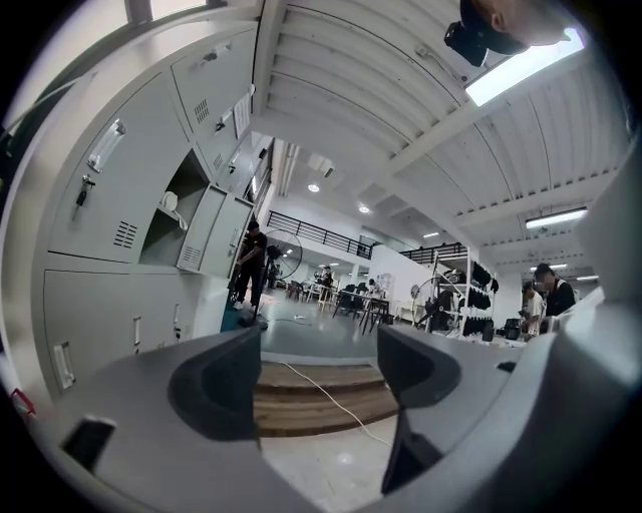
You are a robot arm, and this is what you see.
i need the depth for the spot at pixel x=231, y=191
0.87 m

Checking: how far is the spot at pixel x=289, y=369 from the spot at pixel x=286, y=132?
2.58 m

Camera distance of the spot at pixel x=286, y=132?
1.52 m

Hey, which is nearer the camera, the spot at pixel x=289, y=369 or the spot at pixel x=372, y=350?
the spot at pixel x=289, y=369

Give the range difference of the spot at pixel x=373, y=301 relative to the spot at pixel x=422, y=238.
-2.12 m

